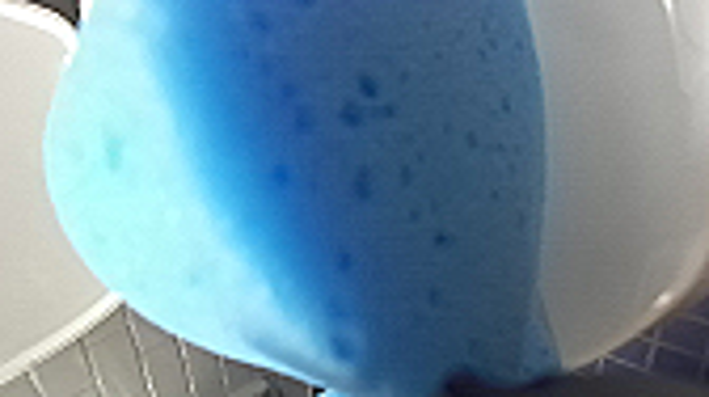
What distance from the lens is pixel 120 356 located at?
0.710 meters

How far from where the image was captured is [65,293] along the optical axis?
1.222 ft

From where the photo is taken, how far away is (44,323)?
0.365 meters

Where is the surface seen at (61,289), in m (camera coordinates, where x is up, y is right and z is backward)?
(-0.089, -0.287, -0.371)

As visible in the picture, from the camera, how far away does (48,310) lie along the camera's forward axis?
367 millimetres

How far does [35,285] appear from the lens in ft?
1.188

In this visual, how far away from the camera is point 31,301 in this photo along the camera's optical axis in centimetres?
36.1

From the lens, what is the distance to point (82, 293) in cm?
37.9

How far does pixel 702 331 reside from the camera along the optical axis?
1.498ft

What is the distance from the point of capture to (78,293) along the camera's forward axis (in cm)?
37.7
